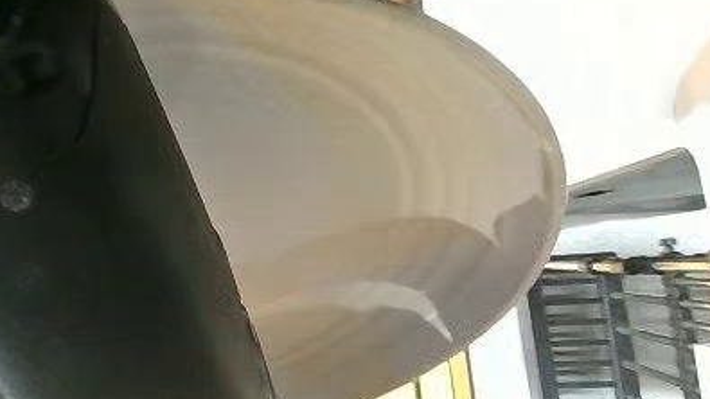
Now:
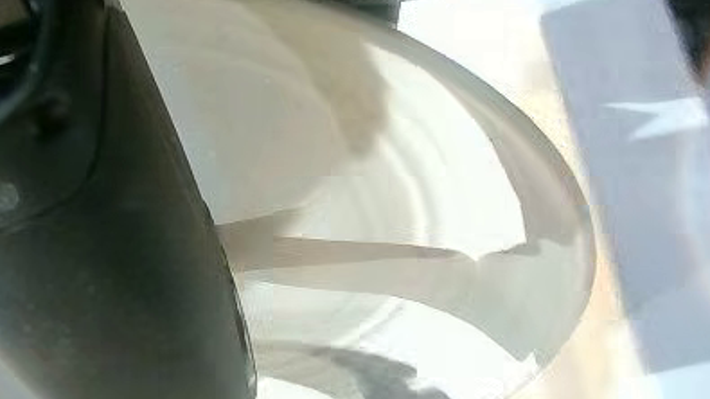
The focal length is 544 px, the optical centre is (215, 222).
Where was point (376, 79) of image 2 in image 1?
moved
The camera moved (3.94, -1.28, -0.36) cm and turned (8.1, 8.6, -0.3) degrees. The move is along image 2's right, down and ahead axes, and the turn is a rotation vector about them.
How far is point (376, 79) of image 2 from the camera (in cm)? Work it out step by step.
Match in image 1: it moved, so can't triangulate
Depth: about 8.5 cm
